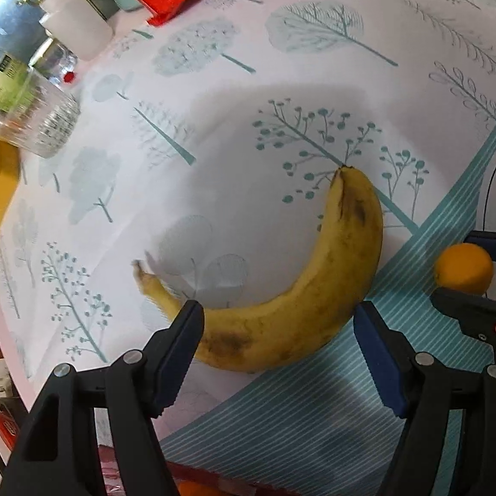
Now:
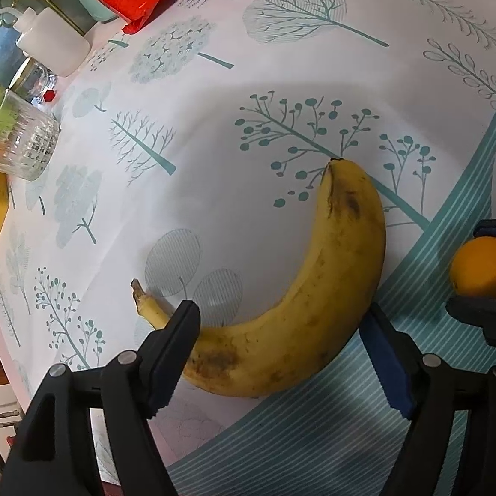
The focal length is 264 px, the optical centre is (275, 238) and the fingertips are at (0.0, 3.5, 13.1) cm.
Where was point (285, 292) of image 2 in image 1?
[294, 282]
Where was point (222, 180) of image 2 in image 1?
[237, 175]
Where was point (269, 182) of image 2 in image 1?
[280, 180]
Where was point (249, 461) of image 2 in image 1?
[239, 437]
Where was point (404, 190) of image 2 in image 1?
[398, 197]
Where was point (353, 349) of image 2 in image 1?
[343, 334]
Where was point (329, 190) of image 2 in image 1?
[340, 196]
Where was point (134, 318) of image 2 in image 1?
[140, 296]
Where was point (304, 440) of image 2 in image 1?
[293, 417]
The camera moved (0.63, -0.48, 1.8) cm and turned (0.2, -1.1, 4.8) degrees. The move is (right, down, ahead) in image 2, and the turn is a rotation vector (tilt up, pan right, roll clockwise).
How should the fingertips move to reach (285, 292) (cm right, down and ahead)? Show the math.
In image 1: (294, 282)
Lens distortion: too large to triangulate
Depth by eye ≈ 13.0 cm
Right of the camera = (x - centre x) · depth / focal length = (285 - 275) · 13.0 / 264 = 0.5 cm
Down from the camera = (y - centre y) · depth / focal length = (292 - 238) · 13.0 / 264 = 2.7 cm
From the fingertips = (right, down, depth) - fingertips = (0.5, 2.7, 13.0) - (0.0, 3.5, 13.1) = (0.5, -0.8, -0.1) cm
Between the fingers? yes
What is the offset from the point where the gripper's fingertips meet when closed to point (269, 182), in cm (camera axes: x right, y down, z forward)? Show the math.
In image 1: (280, 180)
Lens distortion: small
Corrected for the turn = (280, 180) rotated by (-0.2, 1.1, -4.8) degrees = (280, 181)
Parallax in x = 280 - 269 = 11 px
Pixels from centre = 280 - 275 = 5 px
Depth = (focal length · move right - pixels from centre · move ahead) / parallax = (264 · 0.63 - 5 · 1.8) / 11 = (166.32 - 9) / 11 = 157.32 / 11 = 14.3 cm
Right of the camera = (x - centre x) · depth / focal length = (269 - 275) · 14.3 / 264 = -0.3 cm
Down from the camera = (y - centre y) · depth / focal length = (182 - 238) · 14.3 / 264 = -3.0 cm
From the fingertips = (right, down, depth) - fingertips = (-0.3, -3.0, 14.3) - (0.0, 3.5, 13.1) = (-0.3, -6.5, 1.2) cm
Between the fingers? no
